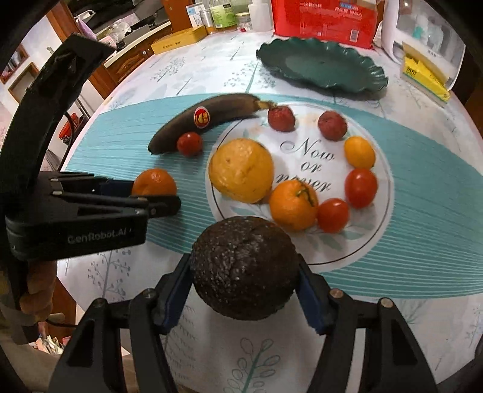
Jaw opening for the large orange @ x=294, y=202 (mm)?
36 mm
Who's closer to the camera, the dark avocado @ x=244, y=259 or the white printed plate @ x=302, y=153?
the dark avocado
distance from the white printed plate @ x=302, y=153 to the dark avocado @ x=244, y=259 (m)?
0.138 m
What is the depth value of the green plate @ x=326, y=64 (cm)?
23.2 cm
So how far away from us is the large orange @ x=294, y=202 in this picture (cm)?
12.6 cm
